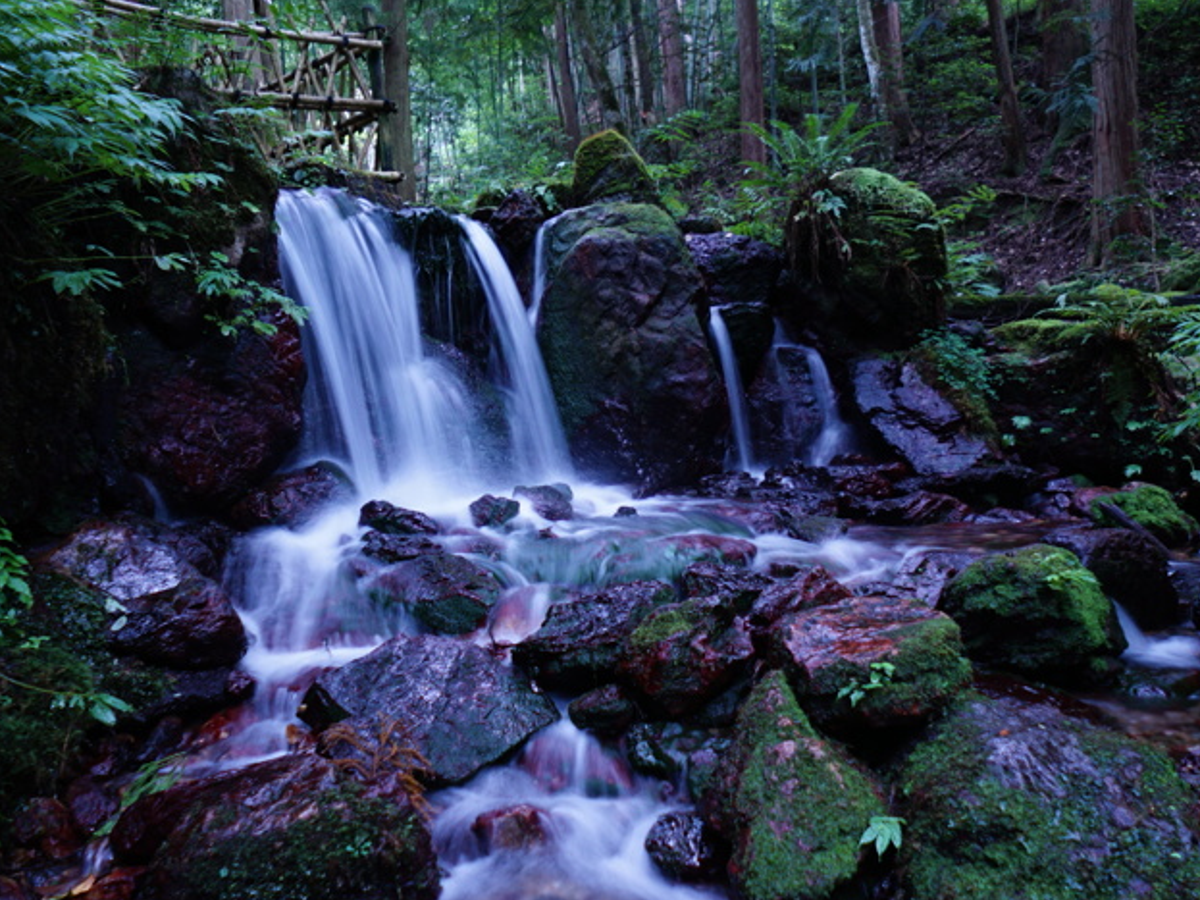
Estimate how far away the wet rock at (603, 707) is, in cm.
451.6
